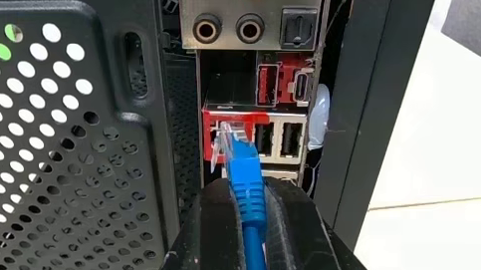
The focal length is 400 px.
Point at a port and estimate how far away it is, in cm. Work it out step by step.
Position in the image: (297, 21)
Endpoints: (298, 9), (298, 49)
Size in the image = 49 - 9 = 40 px
Actual size ≈ 1.1 cm
Depth = focal length * actual size / size in the image = 400 * 1.1 / 40 = 11.0 cm
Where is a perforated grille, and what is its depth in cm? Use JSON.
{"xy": [23, 187], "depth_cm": 14.4}
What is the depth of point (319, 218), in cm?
7.4
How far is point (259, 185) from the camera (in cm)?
9.9
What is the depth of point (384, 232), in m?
0.241
